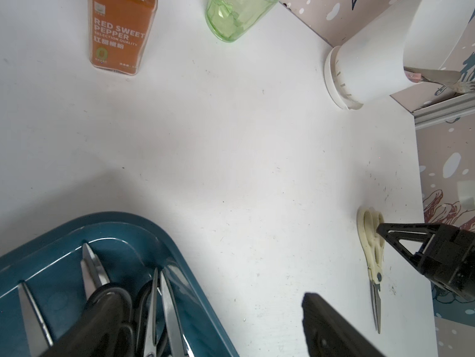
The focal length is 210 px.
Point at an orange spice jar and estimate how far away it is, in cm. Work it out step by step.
Pixel: (117, 35)
Endpoints: (89, 37), (148, 37)
Size in pixels = 148 − 89 = 59 px
Actual size ≈ 4.5 cm
Depth = focal length × actual size / size in pixels = 210 × 4.5 / 59 = 16.0 cm
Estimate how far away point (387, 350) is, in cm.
37.4
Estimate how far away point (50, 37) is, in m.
0.185
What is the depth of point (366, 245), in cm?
37.4
